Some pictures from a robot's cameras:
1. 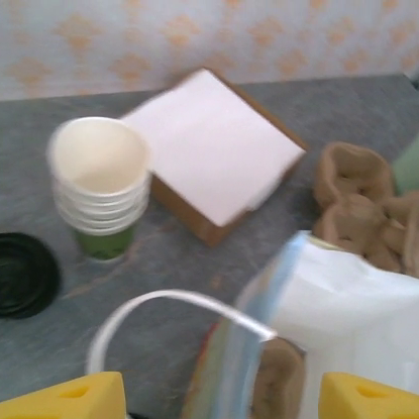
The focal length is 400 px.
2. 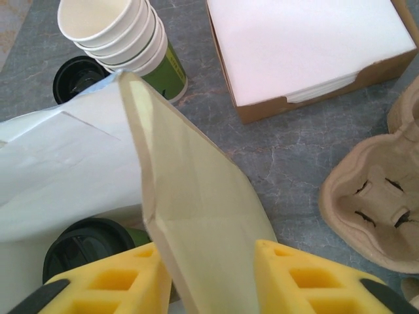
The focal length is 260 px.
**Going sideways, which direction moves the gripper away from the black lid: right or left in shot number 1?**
right

